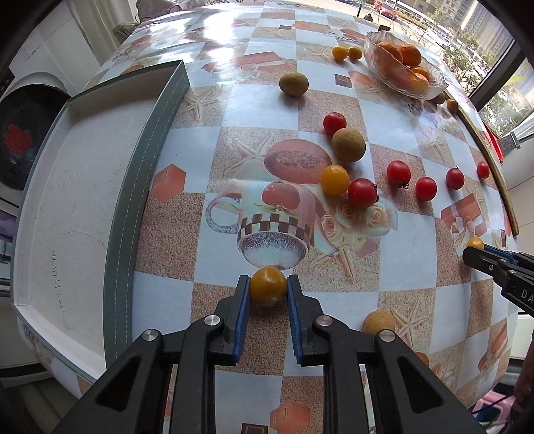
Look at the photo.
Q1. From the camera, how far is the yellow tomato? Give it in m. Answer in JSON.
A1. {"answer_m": 0.110}

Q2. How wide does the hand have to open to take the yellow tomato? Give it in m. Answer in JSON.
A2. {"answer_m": 0.021}

